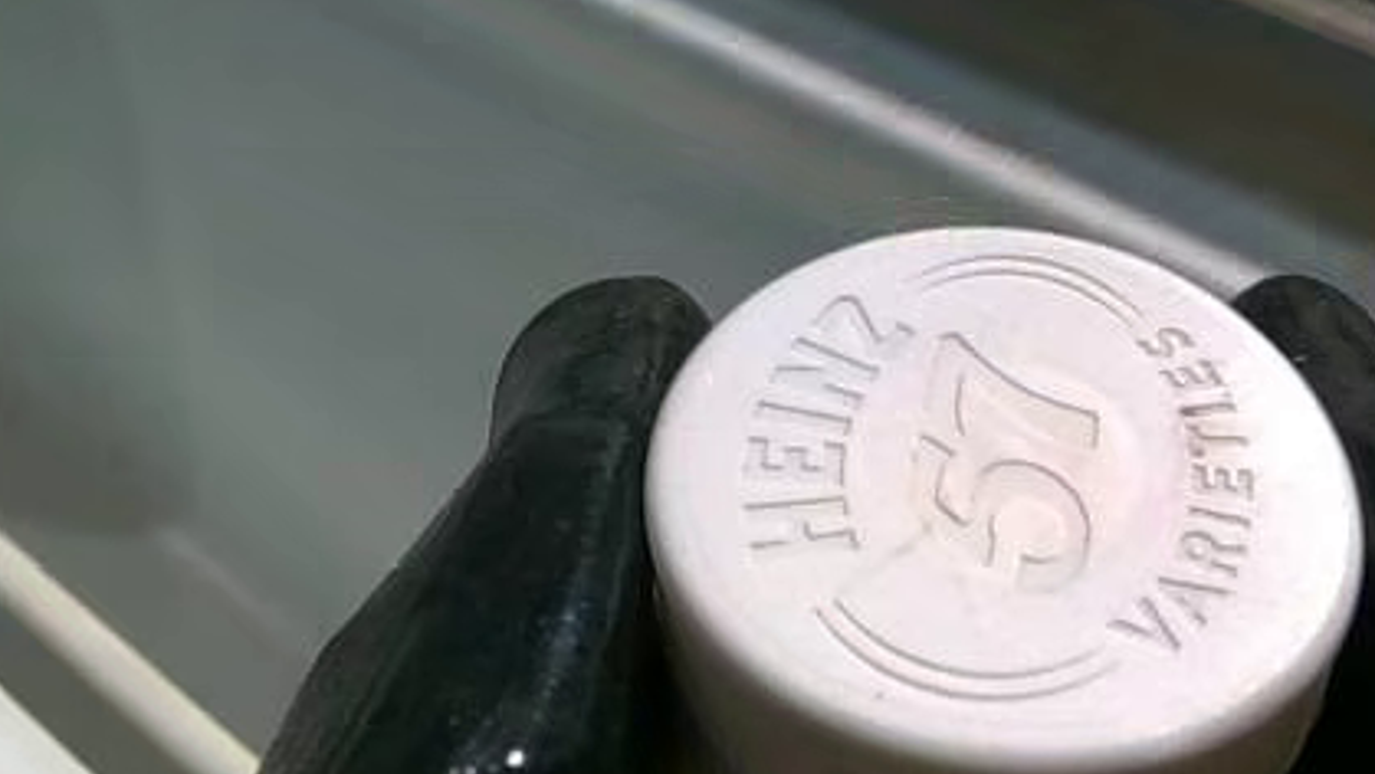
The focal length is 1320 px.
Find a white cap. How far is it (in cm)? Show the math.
Location: (1009, 526)
Edges: (672, 649), (1357, 522)
Size in the image = √((1357 − 672)² + (649 − 522)²) = 697 px
Real size ≈ 3.5 cm
Distance = focal length × real size / size in the image = 1320 × 3.5 / 697 = 6.6 cm
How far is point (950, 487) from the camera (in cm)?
6.8
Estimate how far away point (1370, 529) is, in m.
0.069
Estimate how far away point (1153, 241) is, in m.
0.174
